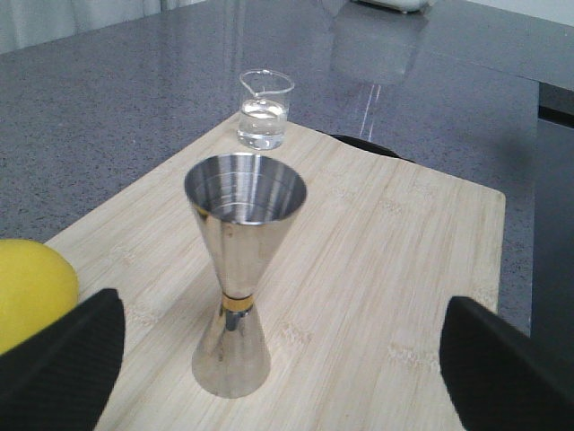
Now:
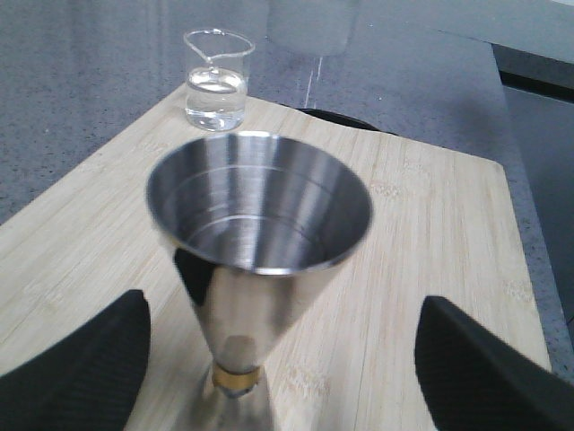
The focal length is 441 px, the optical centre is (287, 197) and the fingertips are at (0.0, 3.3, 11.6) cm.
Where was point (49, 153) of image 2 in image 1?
[134, 158]
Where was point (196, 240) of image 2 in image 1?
[213, 213]
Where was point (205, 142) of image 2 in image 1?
[218, 157]
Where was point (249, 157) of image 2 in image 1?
[243, 167]
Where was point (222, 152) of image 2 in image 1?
[228, 164]
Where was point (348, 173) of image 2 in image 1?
[300, 178]
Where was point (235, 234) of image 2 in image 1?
[235, 214]
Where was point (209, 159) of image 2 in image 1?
[220, 167]
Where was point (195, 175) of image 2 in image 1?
[214, 176]
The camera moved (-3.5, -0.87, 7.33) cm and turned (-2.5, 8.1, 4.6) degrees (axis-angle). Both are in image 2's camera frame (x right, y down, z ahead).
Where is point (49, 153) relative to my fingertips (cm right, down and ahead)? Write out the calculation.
Match in image 1: (134, 158)
Lens distortion: small
Without the rotation = (134, 158) rotated by (2.5, -8.1, -4.6) degrees = (56, 151)
Parallax in x = 56 - 49 = 7 px, too small to triangulate
Depth by eye ~ 31.2 cm
Right of the camera ~ -16.6 cm
Down from the camera ~ -3.1 cm
Offset = (right, down, depth) - fingertips = (-16.6, -3.1, 31.2) - (0.0, 3.3, 11.6) = (-16.6, -6.4, 19.6) cm
Would the fingertips close on that exact spot? no
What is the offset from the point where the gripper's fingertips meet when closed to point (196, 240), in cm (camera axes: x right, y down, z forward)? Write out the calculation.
Match in image 1: (213, 213)
Lens distortion: small
Without the rotation = (213, 213) rotated by (2.5, -8.1, -4.6) degrees = (148, 203)
Parallax in x = 148 - 196 = -48 px
Pixels from centre = 148 - 287 = -139 px
Depth = (focal length * move right - pixels from centre * move ahead) / parallax = (441 * (-3.5) - (-139) * 7.33) / (-48) = (-1543.5 - (-1018.87)) / (-48) = -524.63 / (-48) = 10.9 cm
Right of the camera = (x - centre x) * depth / focal length = (196 - 287) * 10.9 / 441 = -2.2 cm
Down from the camera = (y - centre y) * depth / focal length = (240 - 197) * 10.9 / 441 = 1.1 cm
Offset = (right, down, depth) - fingertips = (-2.2, 1.1, 10.9) - (0.0, 3.3, 11.6) = (-2.2, -2.2, -0.7) cm
Would the fingertips close on that exact spot? no
